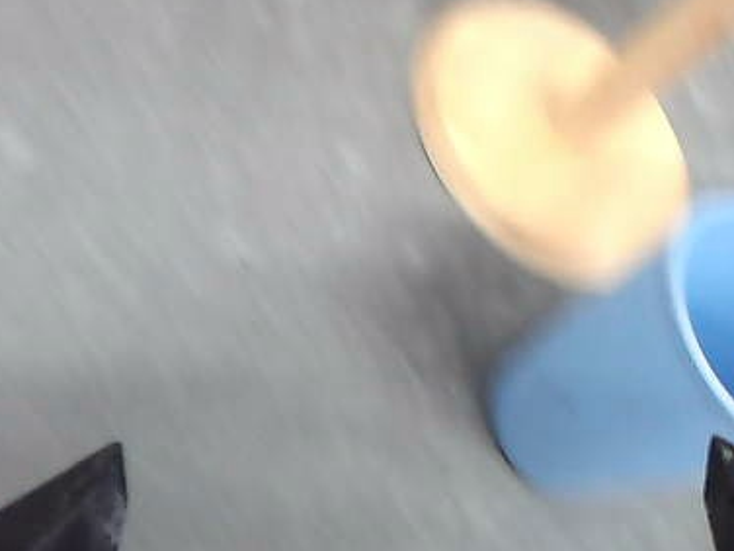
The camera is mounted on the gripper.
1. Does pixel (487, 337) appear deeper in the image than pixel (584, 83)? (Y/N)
N
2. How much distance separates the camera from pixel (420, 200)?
About 36.5 cm
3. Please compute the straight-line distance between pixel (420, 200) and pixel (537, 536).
About 13.9 cm
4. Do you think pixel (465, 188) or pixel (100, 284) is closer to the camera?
Pixel (100, 284)
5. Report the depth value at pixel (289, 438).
About 29.3 cm
